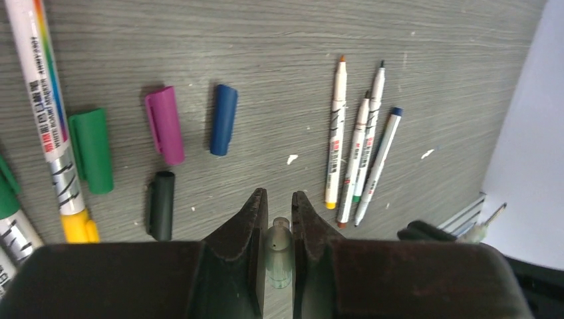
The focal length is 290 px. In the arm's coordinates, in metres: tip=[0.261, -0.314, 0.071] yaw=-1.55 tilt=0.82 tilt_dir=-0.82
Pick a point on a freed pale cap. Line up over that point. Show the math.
Freed pale cap: at (279, 252)
Going straight down, the gripper lands at: (225, 165)
Gap right in the picture ≈ -0.026 m (as if seen from straight overhead; perspective puts the point's pixel right of the landing spot)
Gap up in the picture ≈ -0.001 m
Picture right, in the arm's axes = (cos(yaw), sin(yaw)) = (cos(-1.55), sin(-1.55)) = (0.021, -1.000)
Picture up, in the arm's axes = (-sin(yaw), cos(yaw)) = (1.000, 0.021)
Move = gap right × picture right + gap up × picture up = -0.026 × (0.021, -1.000) + (-0.001) × (1.000, 0.021) = (-0.002, 0.026) m
New position = tip + move = (0.261, -0.314) + (-0.002, 0.026) = (0.259, -0.288) m
Distance to move = √((-0.002)² + 0.026²) = 0.026 m
Lined up already (within 0.02 m)? 0.026 ≥ 0.02, so no
